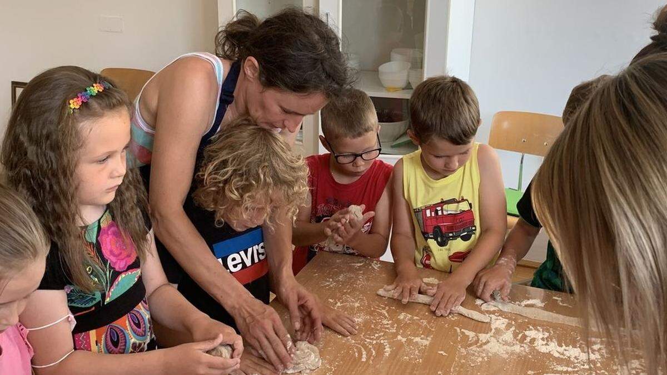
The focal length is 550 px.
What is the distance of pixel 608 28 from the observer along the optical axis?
2.89 metres

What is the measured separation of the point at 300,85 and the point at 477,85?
7.19 feet

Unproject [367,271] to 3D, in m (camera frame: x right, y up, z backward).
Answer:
(0.09, -0.23, -1.50)

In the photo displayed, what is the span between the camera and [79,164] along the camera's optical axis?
101cm

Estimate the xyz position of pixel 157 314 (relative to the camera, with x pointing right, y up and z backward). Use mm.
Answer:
(-405, -292, -1268)

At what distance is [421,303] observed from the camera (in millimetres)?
1344

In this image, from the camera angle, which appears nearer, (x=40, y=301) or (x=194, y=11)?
(x=40, y=301)

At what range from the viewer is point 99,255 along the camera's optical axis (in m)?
1.10

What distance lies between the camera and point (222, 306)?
1.41 m

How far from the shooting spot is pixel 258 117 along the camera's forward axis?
1354 millimetres

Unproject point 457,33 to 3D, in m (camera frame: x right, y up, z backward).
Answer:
(0.63, 0.79, -2.84)

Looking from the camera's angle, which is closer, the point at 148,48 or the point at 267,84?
the point at 267,84

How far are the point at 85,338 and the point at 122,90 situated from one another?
50 cm

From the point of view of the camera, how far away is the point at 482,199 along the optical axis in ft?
5.31

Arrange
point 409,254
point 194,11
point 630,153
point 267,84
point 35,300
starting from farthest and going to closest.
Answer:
1. point 194,11
2. point 409,254
3. point 267,84
4. point 35,300
5. point 630,153

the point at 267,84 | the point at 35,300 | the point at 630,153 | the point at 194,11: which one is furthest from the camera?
the point at 194,11

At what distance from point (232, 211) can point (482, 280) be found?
0.65 metres

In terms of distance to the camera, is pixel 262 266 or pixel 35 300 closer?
pixel 35 300

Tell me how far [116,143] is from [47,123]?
120 millimetres

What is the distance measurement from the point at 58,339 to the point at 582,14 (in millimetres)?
2885

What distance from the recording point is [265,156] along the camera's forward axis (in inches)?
50.5

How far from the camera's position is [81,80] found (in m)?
1.03

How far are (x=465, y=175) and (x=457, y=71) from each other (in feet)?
4.88
